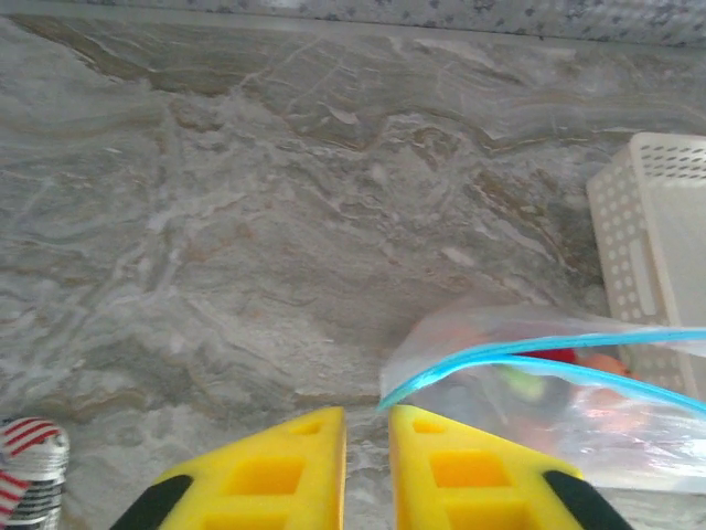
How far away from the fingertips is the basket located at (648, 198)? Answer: approx. 38.3cm
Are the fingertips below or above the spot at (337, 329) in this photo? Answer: below
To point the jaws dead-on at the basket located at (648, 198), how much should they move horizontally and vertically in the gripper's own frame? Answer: right 24.5cm / down 3.5cm
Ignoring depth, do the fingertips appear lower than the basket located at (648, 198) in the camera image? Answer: yes
